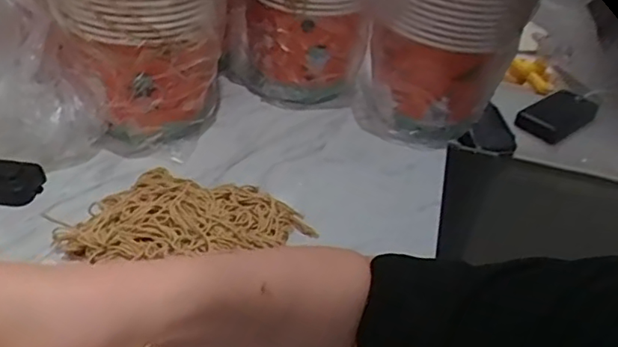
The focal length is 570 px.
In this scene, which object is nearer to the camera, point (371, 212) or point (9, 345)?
point (9, 345)

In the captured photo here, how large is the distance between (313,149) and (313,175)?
2.07 inches

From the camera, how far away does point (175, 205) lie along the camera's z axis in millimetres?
507

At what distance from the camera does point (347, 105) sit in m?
0.756

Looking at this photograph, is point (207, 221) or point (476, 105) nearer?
point (207, 221)

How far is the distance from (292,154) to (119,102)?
20.4 centimetres

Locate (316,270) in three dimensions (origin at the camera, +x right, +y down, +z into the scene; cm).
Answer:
(0.5, 6.3, 37.3)

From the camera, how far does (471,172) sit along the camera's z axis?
84.7 cm

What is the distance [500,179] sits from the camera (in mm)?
852

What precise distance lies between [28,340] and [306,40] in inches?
20.69

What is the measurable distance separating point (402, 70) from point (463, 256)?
1.243 ft

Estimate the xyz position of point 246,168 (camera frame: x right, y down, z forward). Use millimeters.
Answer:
(-71, -6, 649)

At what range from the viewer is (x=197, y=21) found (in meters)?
0.571

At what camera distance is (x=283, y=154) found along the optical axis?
672 millimetres

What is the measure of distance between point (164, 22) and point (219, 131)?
0.572 ft

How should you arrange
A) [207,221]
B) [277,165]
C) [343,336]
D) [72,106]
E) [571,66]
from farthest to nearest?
[571,66] > [277,165] > [72,106] > [207,221] > [343,336]

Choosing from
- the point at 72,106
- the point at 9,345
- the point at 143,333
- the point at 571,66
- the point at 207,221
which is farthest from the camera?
the point at 571,66

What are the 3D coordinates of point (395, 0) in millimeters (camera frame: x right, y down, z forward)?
(102, -205, 675)

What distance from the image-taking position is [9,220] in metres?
0.544

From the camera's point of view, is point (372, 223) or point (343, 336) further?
point (372, 223)

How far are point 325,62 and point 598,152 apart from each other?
0.462m

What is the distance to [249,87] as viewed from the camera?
764 millimetres

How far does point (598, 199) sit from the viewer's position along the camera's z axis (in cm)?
85.2
